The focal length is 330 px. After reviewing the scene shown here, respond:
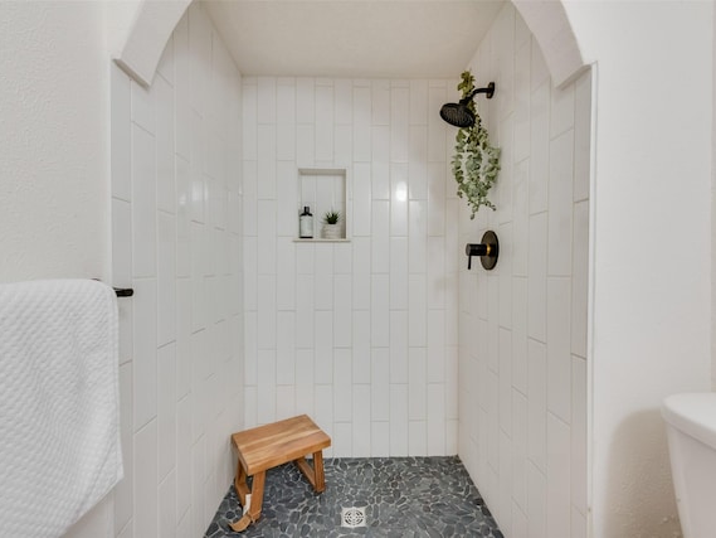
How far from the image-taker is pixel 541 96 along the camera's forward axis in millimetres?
1025

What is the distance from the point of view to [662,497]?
2.71 ft

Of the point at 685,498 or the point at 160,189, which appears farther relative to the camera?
the point at 160,189

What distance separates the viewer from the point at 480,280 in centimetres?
150

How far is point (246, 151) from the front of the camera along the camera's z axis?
1.75 meters

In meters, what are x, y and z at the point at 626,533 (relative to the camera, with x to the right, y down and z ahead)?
(0.67, 0.66, 0.82)

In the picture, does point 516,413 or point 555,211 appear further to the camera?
point 516,413

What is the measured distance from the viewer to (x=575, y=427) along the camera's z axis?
863 mm

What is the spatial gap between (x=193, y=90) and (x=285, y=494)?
1.73 meters

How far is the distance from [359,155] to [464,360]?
1.21 meters

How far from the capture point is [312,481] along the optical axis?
60.9 inches

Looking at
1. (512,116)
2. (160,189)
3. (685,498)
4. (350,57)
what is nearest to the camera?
(685,498)

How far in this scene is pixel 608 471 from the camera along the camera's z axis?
0.82 meters

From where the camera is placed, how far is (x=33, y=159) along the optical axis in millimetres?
617

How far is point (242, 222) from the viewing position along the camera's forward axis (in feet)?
5.73

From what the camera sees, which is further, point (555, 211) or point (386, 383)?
point (386, 383)

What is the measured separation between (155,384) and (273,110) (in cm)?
141

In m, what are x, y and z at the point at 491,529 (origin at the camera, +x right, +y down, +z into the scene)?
(0.53, 1.04, 1.32)

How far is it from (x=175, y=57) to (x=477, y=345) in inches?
63.7

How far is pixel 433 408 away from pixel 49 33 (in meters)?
1.97

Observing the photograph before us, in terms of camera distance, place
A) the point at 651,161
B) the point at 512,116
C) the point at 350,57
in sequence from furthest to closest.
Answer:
the point at 350,57, the point at 512,116, the point at 651,161

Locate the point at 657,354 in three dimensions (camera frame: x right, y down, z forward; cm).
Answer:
(74, 21, 82)

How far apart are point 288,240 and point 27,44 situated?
4.00 feet
